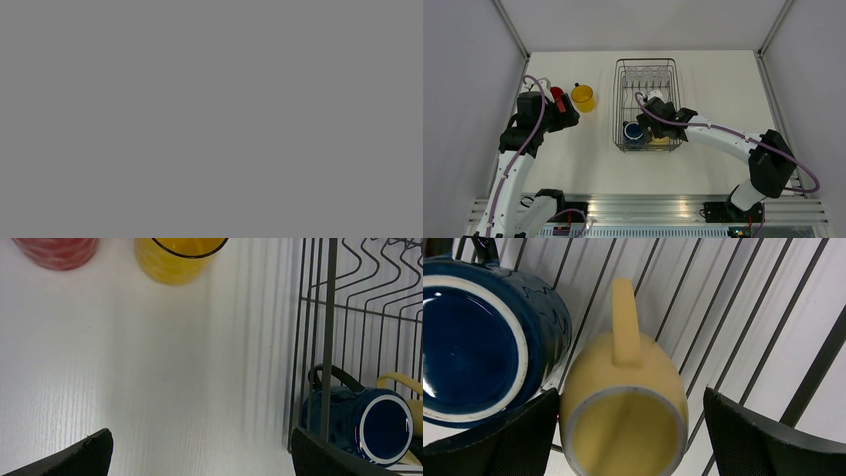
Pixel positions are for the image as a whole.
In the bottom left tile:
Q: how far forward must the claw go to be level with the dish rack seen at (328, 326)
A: 14.5 cm
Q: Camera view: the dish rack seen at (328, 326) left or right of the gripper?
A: right
